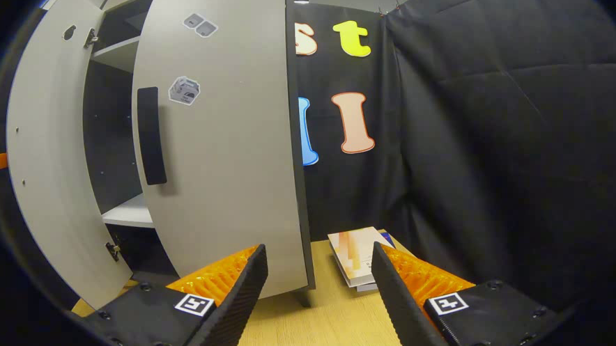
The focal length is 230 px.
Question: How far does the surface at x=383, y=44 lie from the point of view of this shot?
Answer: Roughly 98.8 centimetres

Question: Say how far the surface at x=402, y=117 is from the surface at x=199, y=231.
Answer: Roughly 104.6 centimetres

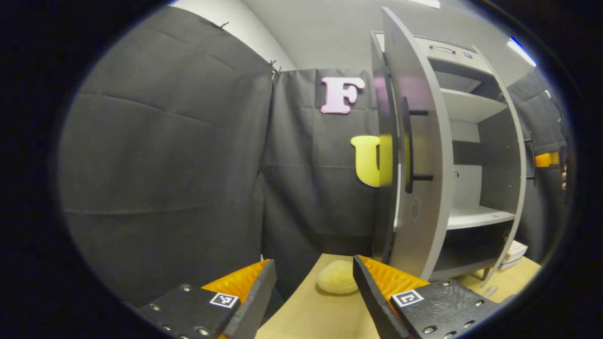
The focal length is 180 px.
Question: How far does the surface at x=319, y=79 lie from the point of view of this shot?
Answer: Roughly 104.8 centimetres

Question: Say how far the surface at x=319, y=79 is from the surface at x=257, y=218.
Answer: Roughly 108.7 centimetres

